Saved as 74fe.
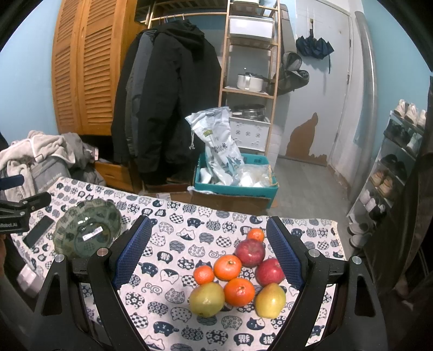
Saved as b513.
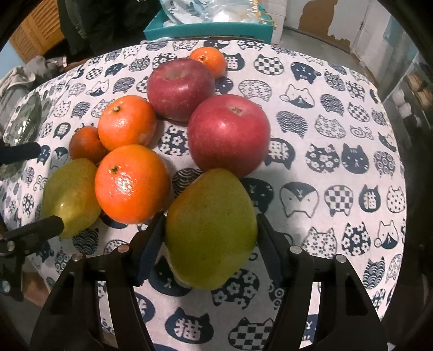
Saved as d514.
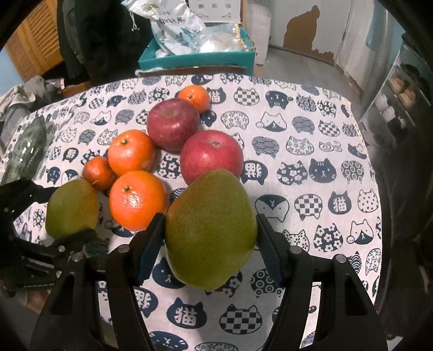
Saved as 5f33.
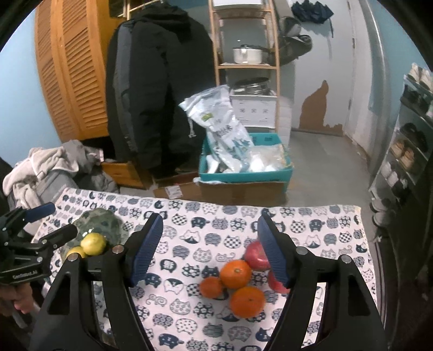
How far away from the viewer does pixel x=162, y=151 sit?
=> 29.4 in
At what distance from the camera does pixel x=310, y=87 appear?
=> 47.0 in
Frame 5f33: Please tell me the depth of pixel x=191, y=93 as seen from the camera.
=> 24.2 in
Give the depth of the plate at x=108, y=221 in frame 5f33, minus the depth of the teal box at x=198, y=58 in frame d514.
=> 2.6 in
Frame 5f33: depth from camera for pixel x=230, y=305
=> 9.3 in
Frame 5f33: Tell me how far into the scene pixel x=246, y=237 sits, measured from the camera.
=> 14.8 in
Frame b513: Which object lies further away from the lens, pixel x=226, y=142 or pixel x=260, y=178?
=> Pixel x=260, y=178
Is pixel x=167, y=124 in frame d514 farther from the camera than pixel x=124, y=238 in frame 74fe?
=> Yes
